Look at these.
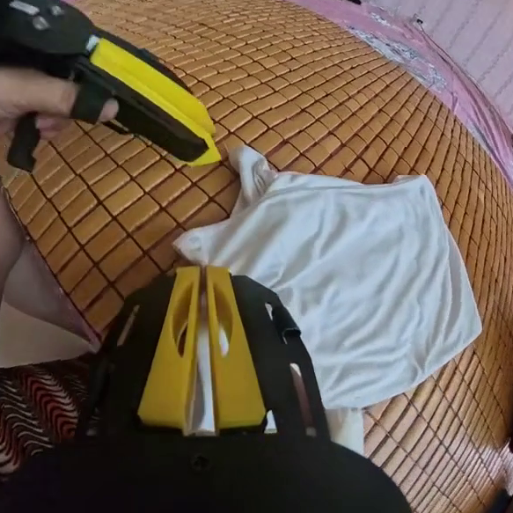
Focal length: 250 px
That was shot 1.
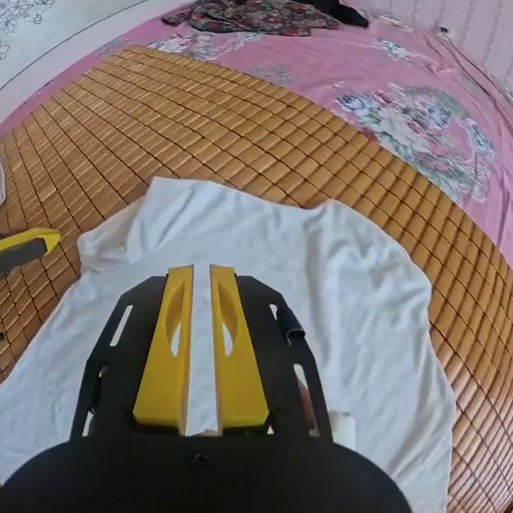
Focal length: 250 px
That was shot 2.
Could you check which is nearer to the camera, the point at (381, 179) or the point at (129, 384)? I'd say the point at (129, 384).
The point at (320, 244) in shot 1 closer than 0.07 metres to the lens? no
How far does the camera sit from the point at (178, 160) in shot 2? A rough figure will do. I'd estimate 0.32 metres.
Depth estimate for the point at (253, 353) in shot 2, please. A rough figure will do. Depth: 0.07 metres.
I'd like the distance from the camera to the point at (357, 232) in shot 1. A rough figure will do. It's 0.18 metres away.
